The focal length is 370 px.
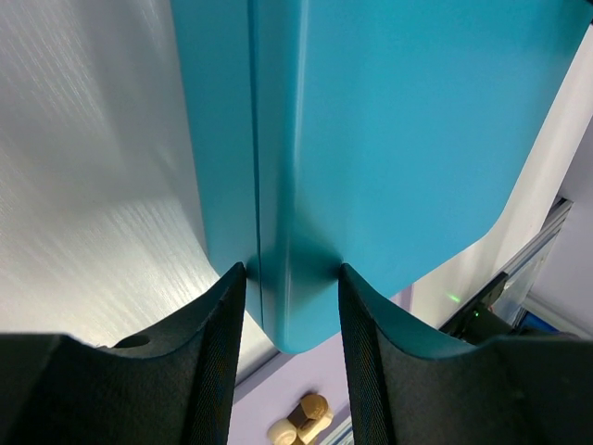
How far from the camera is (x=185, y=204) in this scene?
0.161 metres

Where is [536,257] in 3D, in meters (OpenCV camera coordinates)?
(0.461, 0.063, 0.694)

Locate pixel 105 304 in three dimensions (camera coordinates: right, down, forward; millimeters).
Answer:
(-86, 36, 162)

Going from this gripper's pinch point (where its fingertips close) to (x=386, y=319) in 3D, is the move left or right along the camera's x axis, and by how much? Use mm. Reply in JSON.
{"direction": "right", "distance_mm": 25}

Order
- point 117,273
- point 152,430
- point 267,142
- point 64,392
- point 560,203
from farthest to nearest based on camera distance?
point 560,203, point 117,273, point 267,142, point 152,430, point 64,392

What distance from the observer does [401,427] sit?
0.064 meters

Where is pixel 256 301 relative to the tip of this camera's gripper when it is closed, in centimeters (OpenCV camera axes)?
(-1.3, 1.2, -0.4)

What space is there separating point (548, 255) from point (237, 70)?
2.873 ft

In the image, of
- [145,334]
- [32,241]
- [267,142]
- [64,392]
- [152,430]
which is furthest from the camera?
[32,241]

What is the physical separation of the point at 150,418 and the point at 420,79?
112mm

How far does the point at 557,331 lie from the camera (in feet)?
2.719

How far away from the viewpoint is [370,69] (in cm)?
9.8

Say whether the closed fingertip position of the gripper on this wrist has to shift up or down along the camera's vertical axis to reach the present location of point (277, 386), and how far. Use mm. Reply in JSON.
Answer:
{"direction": "down", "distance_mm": 117}

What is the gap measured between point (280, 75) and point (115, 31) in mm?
64

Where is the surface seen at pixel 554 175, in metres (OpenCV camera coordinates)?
(0.364, -0.069, 0.510)

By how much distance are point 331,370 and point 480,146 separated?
10.59 inches

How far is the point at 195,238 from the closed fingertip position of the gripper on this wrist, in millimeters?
53

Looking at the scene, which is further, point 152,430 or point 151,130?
point 151,130

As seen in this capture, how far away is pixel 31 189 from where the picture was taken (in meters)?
0.120

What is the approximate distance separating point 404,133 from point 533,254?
2.195ft

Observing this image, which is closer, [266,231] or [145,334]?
[145,334]

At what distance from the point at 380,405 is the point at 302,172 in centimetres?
6.1

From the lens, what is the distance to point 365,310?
9.5 centimetres

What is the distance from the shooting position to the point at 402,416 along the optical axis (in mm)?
62

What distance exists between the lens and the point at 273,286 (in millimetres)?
127

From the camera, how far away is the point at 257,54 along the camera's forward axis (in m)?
0.090
